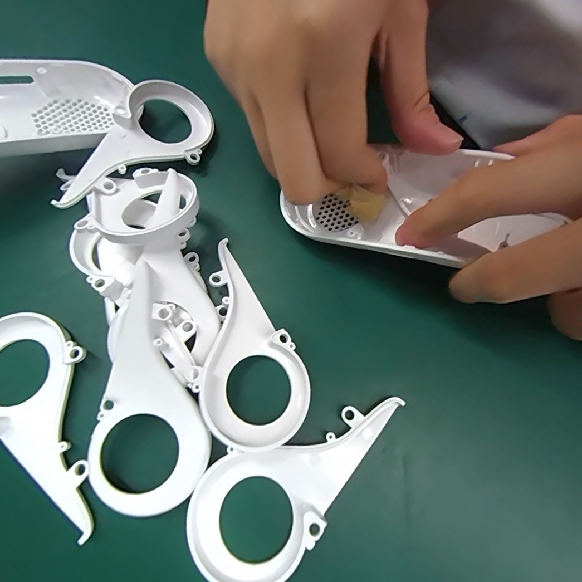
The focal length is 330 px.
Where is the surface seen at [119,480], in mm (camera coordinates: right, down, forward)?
(-64, 71, 127)

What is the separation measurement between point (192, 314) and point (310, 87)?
99 millimetres

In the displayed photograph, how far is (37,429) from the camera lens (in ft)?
0.448

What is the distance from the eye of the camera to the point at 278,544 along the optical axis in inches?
5.19

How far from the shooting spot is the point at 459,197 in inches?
4.13

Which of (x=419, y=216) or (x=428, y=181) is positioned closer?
(x=419, y=216)

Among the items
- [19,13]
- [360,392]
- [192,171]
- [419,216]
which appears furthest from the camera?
[19,13]

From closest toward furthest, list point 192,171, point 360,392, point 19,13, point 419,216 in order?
1. point 419,216
2. point 360,392
3. point 192,171
4. point 19,13

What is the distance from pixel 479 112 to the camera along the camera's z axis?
170 millimetres

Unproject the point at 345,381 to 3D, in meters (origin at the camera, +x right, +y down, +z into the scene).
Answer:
(0.026, 0.042, 0.156)

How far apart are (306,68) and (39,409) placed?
0.543 feet

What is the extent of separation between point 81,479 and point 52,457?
1.4cm

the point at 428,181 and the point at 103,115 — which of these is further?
the point at 103,115

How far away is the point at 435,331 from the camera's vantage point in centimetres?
15.9

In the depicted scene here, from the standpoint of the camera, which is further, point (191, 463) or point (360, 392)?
point (360, 392)

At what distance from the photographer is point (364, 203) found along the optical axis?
14.8 cm

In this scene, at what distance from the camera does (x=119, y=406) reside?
0.423ft

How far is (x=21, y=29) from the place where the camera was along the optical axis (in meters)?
0.281

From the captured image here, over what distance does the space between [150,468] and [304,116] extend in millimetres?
141

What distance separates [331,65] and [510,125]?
12.0 centimetres

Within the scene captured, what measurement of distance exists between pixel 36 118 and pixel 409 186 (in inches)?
7.89

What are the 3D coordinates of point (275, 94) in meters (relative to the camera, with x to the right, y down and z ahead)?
(-0.005, -0.066, 0.108)

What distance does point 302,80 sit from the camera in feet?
0.338
